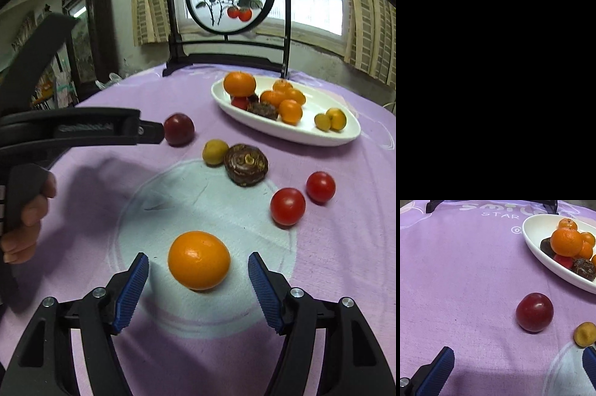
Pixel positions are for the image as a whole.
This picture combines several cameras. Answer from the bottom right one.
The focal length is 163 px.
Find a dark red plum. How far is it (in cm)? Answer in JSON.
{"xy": [534, 311], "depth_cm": 15.1}
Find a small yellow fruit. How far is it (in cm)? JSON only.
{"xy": [585, 334], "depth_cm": 15.6}
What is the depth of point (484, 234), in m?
0.273
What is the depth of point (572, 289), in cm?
22.2
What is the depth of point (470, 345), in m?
0.149
